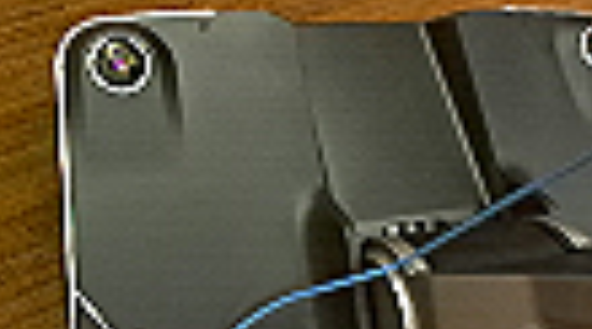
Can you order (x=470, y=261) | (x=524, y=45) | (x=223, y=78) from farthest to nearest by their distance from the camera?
(x=524, y=45)
(x=223, y=78)
(x=470, y=261)

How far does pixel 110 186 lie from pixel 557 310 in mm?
331

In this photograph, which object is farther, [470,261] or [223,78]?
[223,78]

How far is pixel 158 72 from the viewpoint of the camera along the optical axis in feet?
1.447

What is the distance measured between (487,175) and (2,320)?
0.633 metres

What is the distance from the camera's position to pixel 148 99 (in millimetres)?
433

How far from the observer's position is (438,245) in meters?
0.371

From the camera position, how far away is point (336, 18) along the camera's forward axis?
829 millimetres

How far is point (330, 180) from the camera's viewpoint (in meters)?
0.472

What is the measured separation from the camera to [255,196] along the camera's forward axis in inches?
16.84

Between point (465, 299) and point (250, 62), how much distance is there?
287 mm

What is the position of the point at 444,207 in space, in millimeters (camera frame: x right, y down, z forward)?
(152, 45, 512)

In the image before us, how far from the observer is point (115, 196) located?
0.401 m

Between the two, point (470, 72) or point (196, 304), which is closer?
point (196, 304)

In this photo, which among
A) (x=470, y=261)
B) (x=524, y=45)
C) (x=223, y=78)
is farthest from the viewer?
(x=524, y=45)

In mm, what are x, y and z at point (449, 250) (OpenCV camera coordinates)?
(113, 64, 367)

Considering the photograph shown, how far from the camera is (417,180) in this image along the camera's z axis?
51.5 centimetres

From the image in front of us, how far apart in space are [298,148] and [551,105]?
1.049ft

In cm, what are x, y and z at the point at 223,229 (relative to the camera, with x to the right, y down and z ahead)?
(-6.2, 5.5, 41.1)

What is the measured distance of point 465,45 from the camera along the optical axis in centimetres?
56.4

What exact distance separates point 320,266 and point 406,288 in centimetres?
8.5

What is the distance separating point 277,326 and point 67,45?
0.993ft

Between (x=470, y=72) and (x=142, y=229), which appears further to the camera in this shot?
(x=470, y=72)
